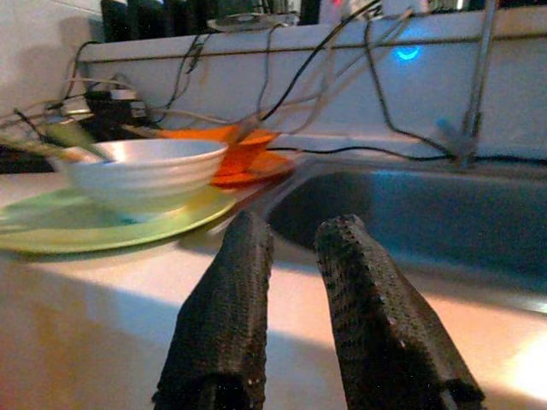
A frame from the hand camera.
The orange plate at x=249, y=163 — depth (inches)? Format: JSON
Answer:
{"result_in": 20}
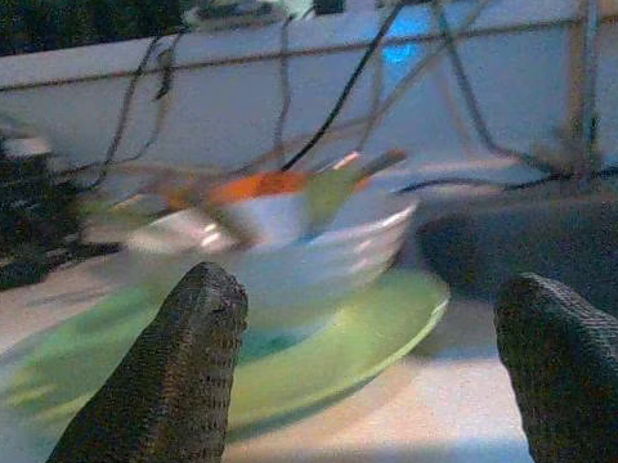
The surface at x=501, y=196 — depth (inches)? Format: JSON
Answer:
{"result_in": 25}
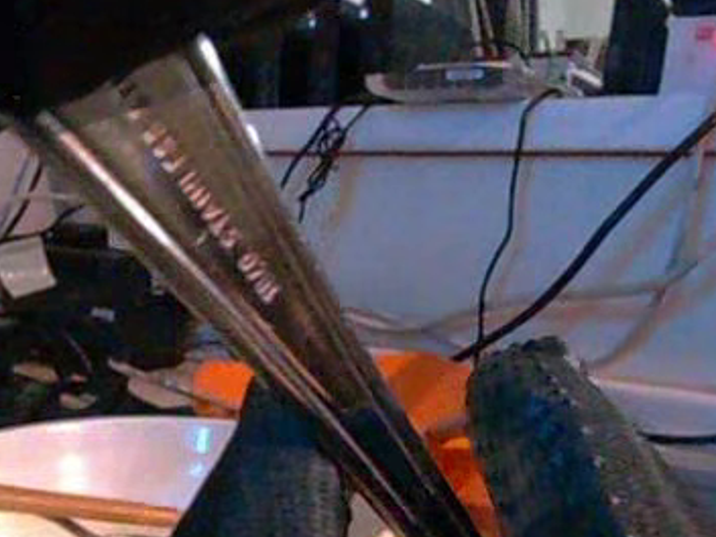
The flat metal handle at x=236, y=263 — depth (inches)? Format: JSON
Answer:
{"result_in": 3}
